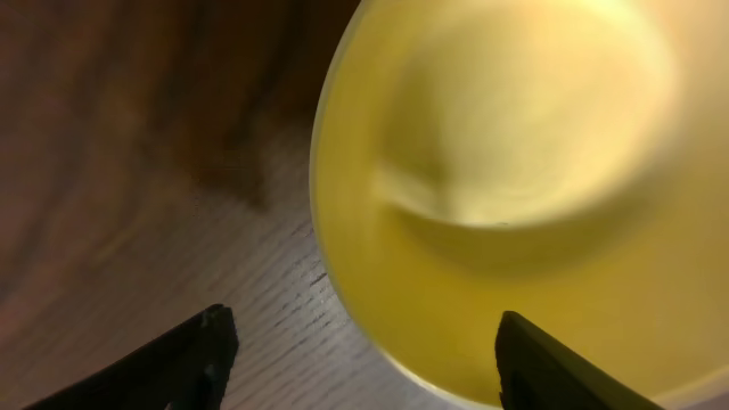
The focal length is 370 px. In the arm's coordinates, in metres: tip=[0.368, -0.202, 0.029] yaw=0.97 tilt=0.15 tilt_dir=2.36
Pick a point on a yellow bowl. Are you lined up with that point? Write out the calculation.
Yellow bowl: at (611, 273)
Spot straight below the gripper: (358, 272)
Offset right in the image: about 0.080 m
Offset up in the image: about 0.007 m
Image right, in the arm's axes = (cos(yaw), sin(yaw)) = (cos(0.97), sin(0.97)) = (0.565, 0.825)
Image up, in the arm's axes = (-sin(yaw), cos(yaw)) = (-0.825, 0.565)
Move = offset right * image right + offset up * image up = 0.080 * (0.565, 0.825) + 0.007 * (-0.825, 0.565) = (0.039, 0.070) m
Goal = tip + move = (0.368, -0.202) + (0.039, 0.070) = (0.407, -0.132) m
Length of the move = sqrt(0.039^2 + 0.070^2) = 0.080 m
Lined up (within 0.02 m)? 0.080 >= 0.02, so no
